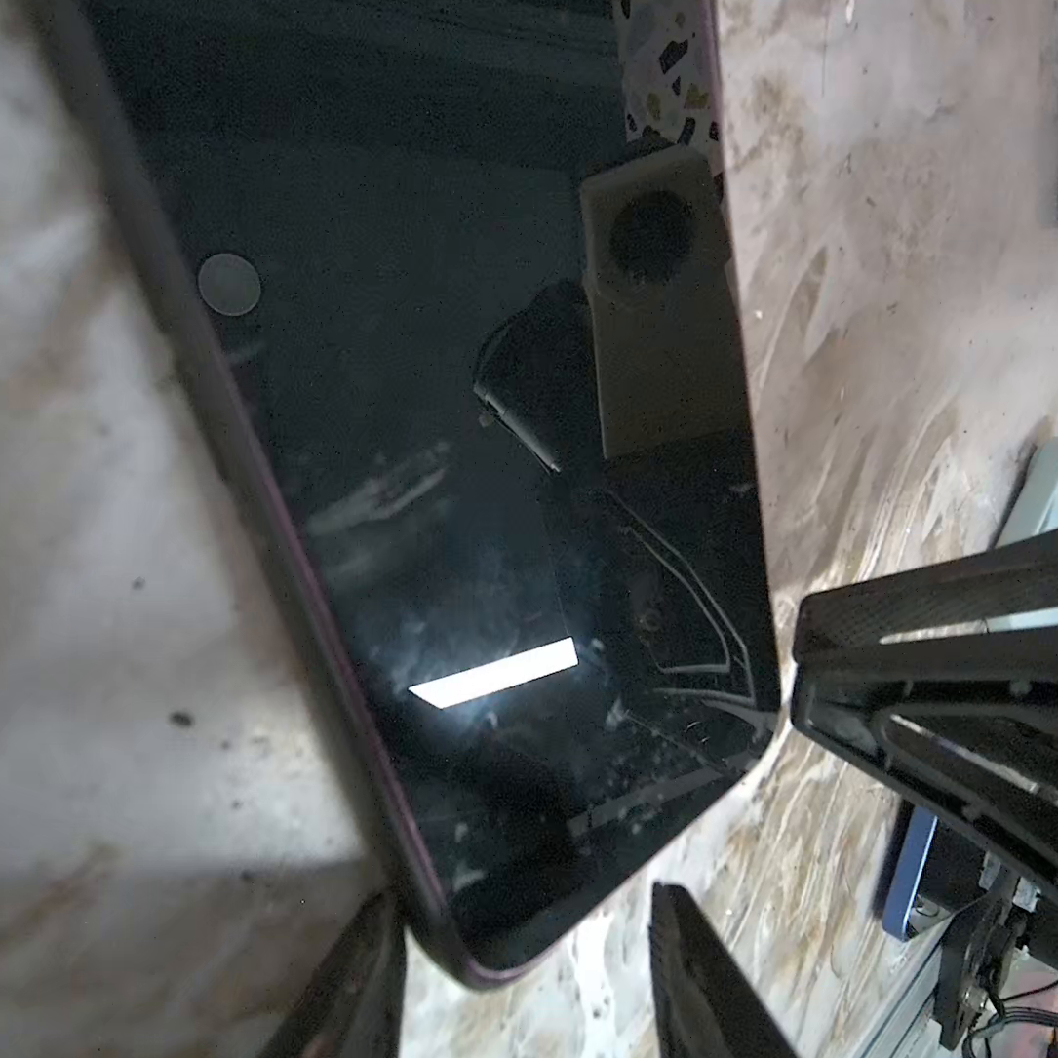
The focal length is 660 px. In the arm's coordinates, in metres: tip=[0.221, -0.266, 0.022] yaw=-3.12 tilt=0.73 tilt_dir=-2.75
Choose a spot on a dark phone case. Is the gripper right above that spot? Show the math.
Dark phone case: pixel (61, 20)
Where the gripper would land: (503, 922)
Gap right in the picture ≈ -0.039 m
Gap up in the picture ≈ 0.100 m
Picture right, in the arm's axes = (cos(yaw), sin(yaw)) = (cos(-3.12), sin(-3.12)) = (-1.000, -0.022)
Picture up, in the arm's axes = (-sin(yaw), cos(yaw)) = (0.022, -1.000)
Move = gap right × picture right + gap up × picture up = -0.039 × (-1.000, -0.022) + 0.100 × (0.022, -1.000) = (0.041, -0.099) m
Goal = tip + move = (0.221, -0.266) + (0.041, -0.099) = (0.262, -0.365) m
Length of the move = √(0.041² + (-0.099)²) = 0.107 m
Lined up (within 0.02 m)? 0.107 ≥ 0.02, so no
